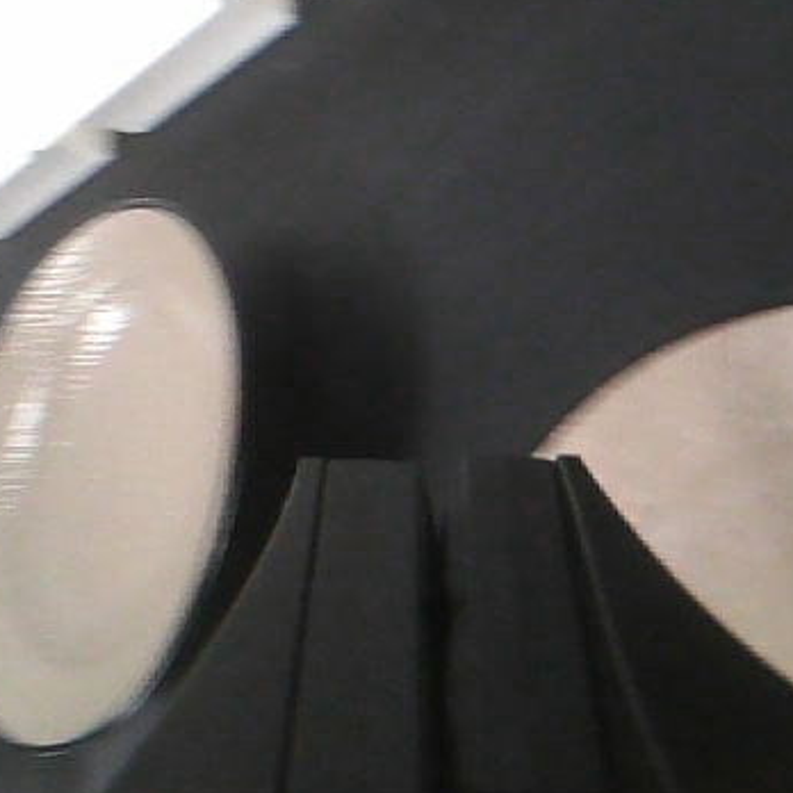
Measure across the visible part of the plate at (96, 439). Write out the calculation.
Actual size ≈ 20.6 cm
Opposite edges: (59, 744), (125, 210)
Size in the image = sqrt((125 - 59)^2 + (744 - 210)^2) = 538 px
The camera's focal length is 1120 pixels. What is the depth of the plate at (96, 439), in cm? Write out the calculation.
Distance from the camera = focal length * actual size / size in the image = 1120 * 20.6 / 538 = 42.9 cm
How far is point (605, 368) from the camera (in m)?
0.36
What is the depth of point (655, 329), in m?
0.35
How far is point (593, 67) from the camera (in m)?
0.40
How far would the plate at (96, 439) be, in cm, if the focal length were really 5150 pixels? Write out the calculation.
Distance from the camera = focal length * actual size / size in the image = 5150 * 20.6 / 538 = 197.2 cm
